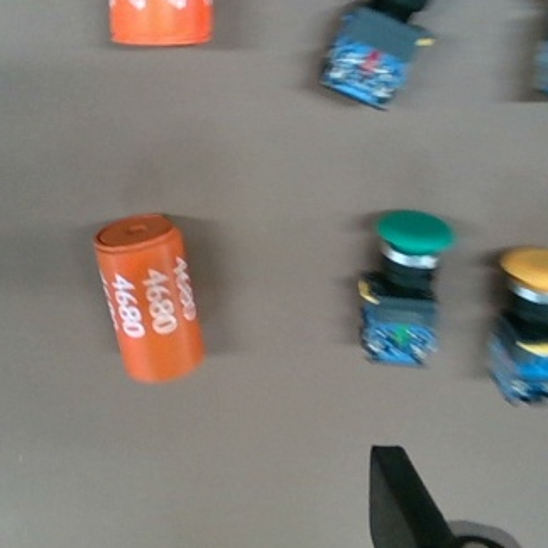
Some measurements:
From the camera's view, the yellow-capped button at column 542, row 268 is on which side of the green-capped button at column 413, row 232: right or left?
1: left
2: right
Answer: 2
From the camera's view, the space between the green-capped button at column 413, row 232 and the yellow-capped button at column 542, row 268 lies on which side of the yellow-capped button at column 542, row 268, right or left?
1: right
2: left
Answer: 2
